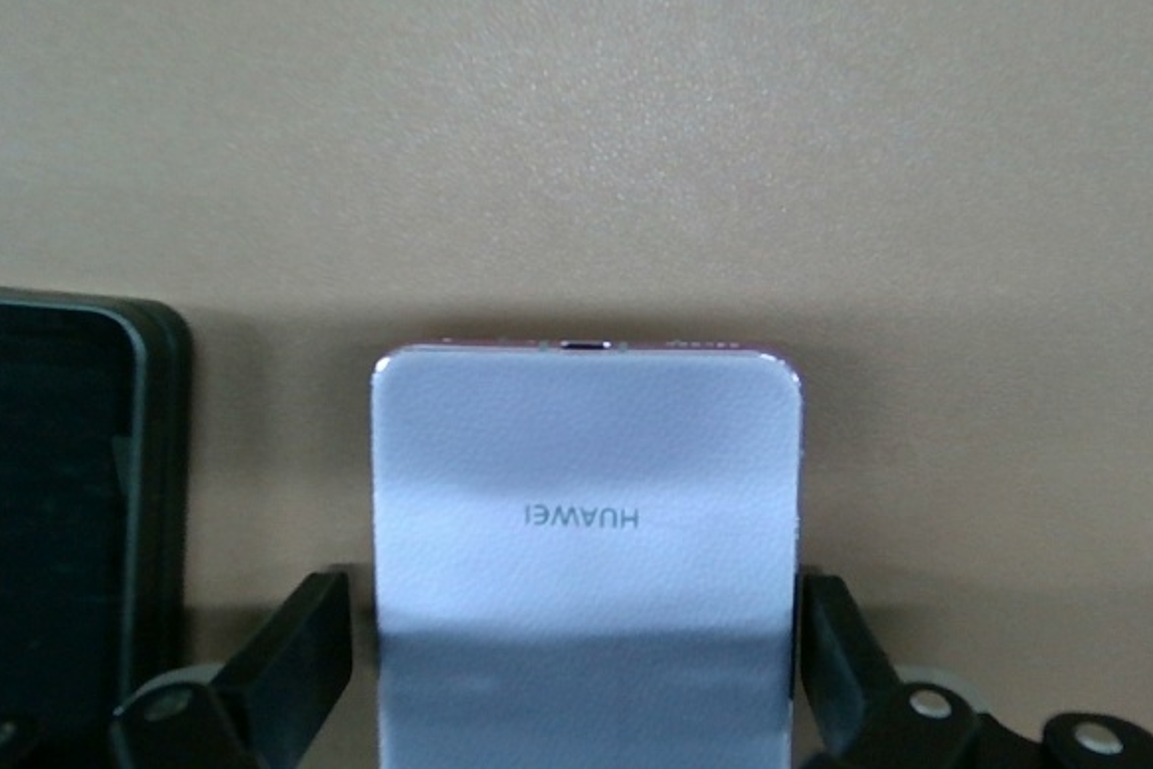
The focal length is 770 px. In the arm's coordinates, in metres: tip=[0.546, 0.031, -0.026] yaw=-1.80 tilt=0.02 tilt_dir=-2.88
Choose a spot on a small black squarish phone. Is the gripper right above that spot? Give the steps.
Small black squarish phone: pixel (86, 372)
Where the gripper would land: (577, 592)
Error right in the image ≈ -0.081 m
Error up in the image ≈ 0.055 m
Image right, in the arm's axes = (cos(yaw), sin(yaw)) = (cos(-1.80), sin(-1.80)) = (-0.227, -0.974)
Image up, in the arm's axes = (-sin(yaw), cos(yaw)) = (0.974, -0.227)
Move = error right · image right + error up · image up = -0.081 · (-0.227, -0.974) + 0.055 · (0.974, -0.227) = (0.072, 0.066) m
Target = tip + move = (0.546, 0.031) + (0.072, 0.066) = (0.618, 0.097) m
Distance to move = √(0.072² + 0.066²) = 0.098 m
Lined up (within 0.02 m)? 0.098 ≥ 0.02, so no
